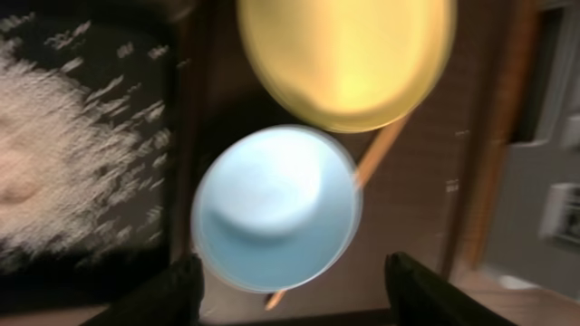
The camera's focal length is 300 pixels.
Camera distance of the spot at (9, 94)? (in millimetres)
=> The camera is separated from the spot at (9, 94) by 180 millimetres.
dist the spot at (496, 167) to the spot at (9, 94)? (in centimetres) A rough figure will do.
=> Taking depth into account, the spot at (496, 167) and the spot at (9, 94) are 45 centimetres apart.
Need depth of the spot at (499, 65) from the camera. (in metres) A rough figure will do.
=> Measured from the camera, the spot at (499, 65) is 0.32 metres away.
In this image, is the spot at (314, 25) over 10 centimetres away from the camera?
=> yes
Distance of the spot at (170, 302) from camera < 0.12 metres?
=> yes
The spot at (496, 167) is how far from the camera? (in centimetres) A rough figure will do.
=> The distance between the lens and the spot at (496, 167) is 35 centimetres.
